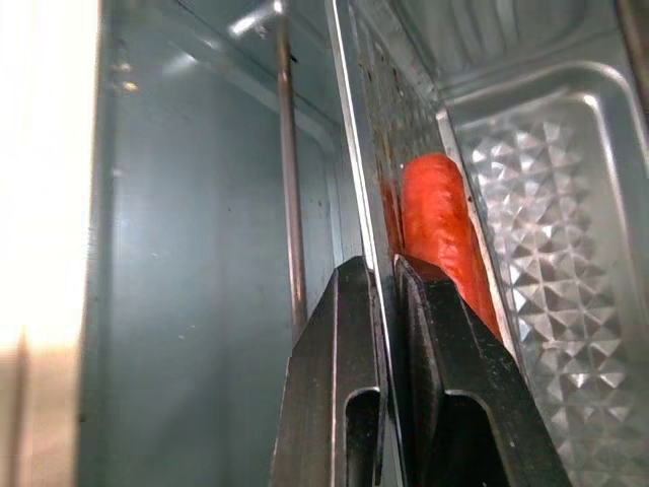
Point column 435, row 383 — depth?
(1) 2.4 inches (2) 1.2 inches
(1) 2.4 inches
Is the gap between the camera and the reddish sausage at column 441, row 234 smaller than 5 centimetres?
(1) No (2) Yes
(1) No
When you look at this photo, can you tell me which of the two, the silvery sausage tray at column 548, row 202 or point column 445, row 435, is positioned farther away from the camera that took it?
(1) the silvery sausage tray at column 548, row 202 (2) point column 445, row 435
(1) the silvery sausage tray at column 548, row 202
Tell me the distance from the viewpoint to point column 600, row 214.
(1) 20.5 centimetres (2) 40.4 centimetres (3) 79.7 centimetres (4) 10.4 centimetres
(1) 20.5 centimetres
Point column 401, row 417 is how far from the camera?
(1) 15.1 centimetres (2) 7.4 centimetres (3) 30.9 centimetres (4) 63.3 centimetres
(2) 7.4 centimetres
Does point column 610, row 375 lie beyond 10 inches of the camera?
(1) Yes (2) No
(2) No
